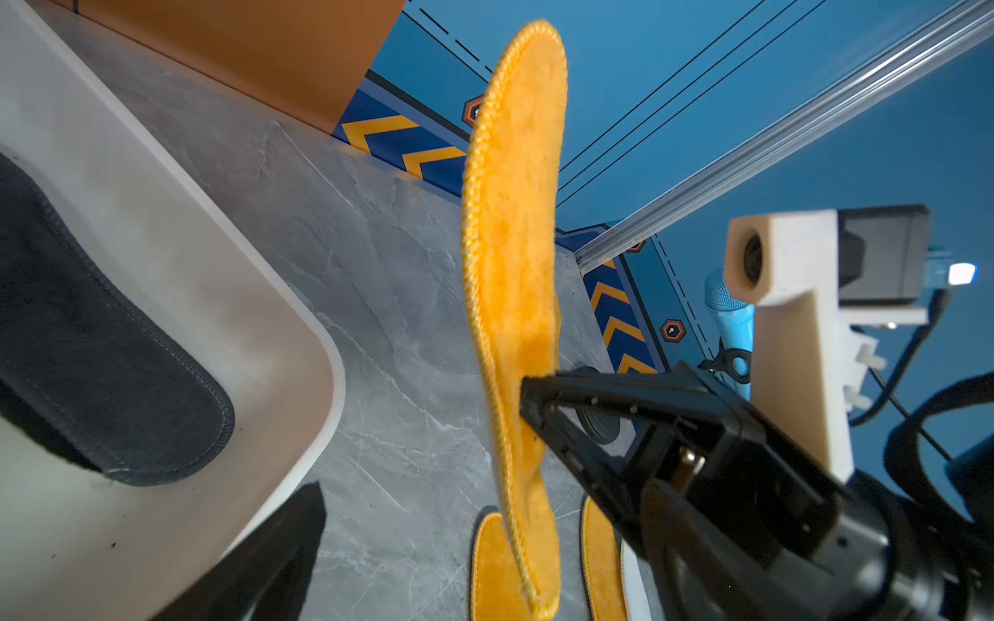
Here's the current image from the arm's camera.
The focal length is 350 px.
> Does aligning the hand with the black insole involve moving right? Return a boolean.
false
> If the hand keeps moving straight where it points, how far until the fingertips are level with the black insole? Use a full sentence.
Looking down the gripper's axis, the fingertips are behind the black insole by 74 mm.
